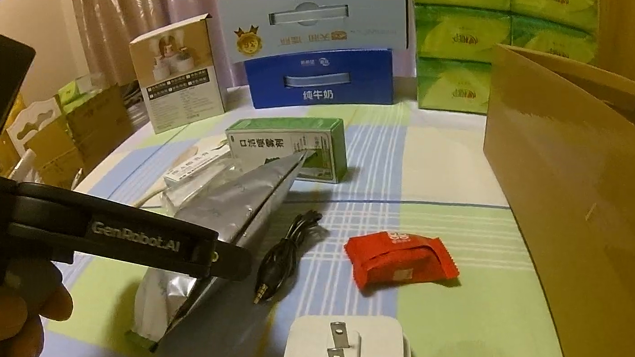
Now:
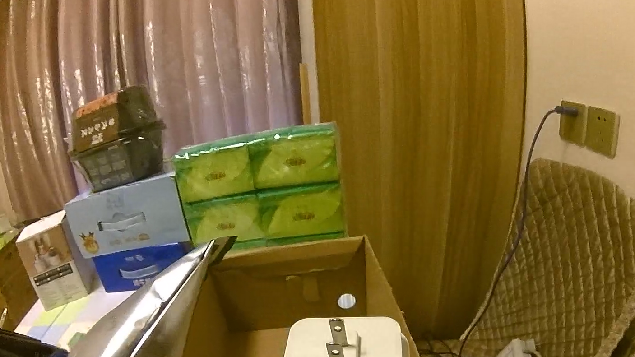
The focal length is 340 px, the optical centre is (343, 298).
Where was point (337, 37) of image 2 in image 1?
out of view
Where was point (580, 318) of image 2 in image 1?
out of view
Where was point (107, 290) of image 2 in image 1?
[256, 105]
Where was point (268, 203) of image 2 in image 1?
[522, 28]
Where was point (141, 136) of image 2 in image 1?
out of view
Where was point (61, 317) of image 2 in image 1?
[183, 135]
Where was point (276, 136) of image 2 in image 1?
out of view
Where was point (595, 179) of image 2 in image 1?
out of view
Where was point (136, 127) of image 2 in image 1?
out of view
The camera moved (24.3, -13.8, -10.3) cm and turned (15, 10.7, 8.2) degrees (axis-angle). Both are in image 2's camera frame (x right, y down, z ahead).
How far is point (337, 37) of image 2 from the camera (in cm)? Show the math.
Match in image 1: out of view, so can't triangulate
Estimated depth ≈ 54.3 cm
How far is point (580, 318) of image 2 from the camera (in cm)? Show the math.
Match in image 1: out of view, so can't triangulate
Estimated depth ≈ 52.1 cm
